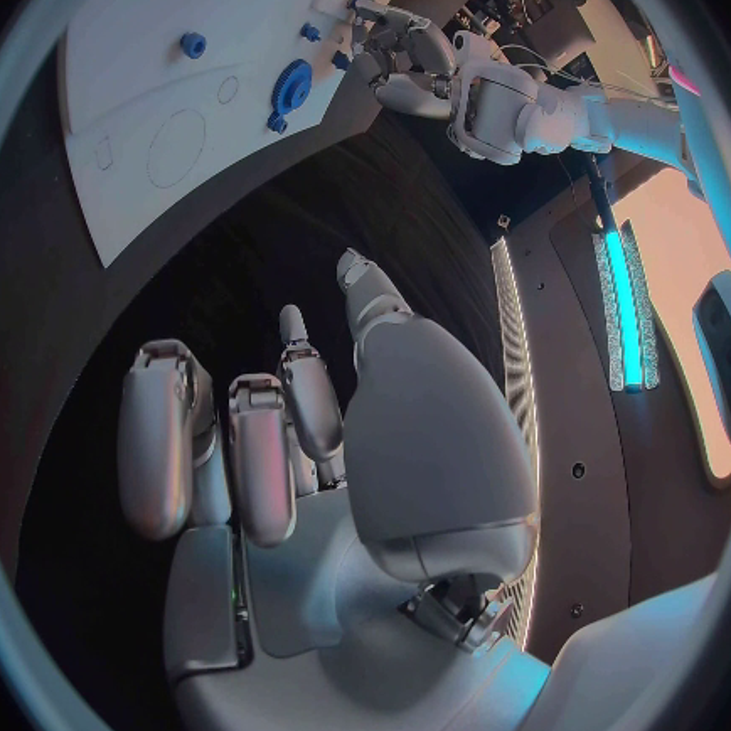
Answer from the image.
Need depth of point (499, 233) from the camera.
Around 2.45 metres.
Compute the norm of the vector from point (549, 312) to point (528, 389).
I get 0.55 metres.
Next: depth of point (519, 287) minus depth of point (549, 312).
0.42 metres behind.
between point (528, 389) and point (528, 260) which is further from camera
Point (528, 260).
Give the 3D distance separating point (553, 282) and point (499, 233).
Roughly 1.32 metres.
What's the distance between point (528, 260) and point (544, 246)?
0.21 metres
